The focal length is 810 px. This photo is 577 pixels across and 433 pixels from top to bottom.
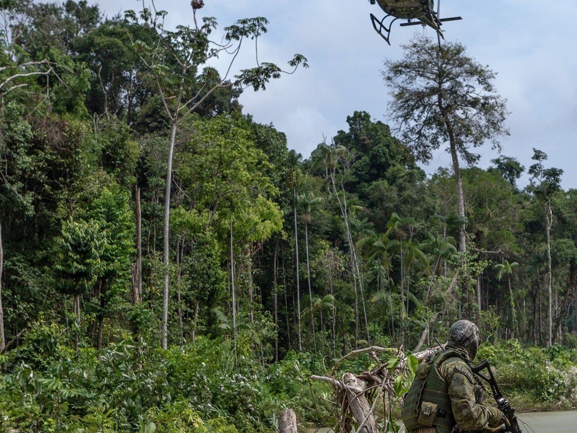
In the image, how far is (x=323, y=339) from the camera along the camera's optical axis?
99.8 ft

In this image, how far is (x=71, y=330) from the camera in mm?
24076

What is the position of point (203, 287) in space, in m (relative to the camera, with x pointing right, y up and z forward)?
(-2.87, -2.49, 28.57)

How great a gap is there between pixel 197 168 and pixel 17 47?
20.8ft

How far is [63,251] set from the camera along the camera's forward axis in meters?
24.6

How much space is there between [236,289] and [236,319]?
232 cm

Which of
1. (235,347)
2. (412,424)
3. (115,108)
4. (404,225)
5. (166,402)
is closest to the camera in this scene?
(412,424)

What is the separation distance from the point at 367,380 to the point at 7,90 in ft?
63.9

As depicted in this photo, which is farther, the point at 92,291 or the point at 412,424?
the point at 92,291

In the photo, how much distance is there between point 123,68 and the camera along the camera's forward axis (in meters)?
41.9

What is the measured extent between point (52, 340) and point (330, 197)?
19.3 metres

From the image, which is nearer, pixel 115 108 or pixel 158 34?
pixel 158 34

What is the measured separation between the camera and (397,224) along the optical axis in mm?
30589

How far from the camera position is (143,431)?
205 inches

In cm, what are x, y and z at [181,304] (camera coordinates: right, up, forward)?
(-375, -316, 2946)

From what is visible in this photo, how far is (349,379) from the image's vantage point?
543cm

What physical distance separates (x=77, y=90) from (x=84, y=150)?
117 inches

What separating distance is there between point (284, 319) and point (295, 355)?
44.2 ft

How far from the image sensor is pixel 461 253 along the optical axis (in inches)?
1034

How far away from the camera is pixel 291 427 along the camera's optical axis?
6534 mm

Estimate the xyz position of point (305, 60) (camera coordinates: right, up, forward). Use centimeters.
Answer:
(48, 407, 2166)

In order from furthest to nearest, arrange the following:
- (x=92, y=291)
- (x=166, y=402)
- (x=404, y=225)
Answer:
(x=404, y=225)
(x=92, y=291)
(x=166, y=402)

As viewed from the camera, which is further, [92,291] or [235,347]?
[92,291]
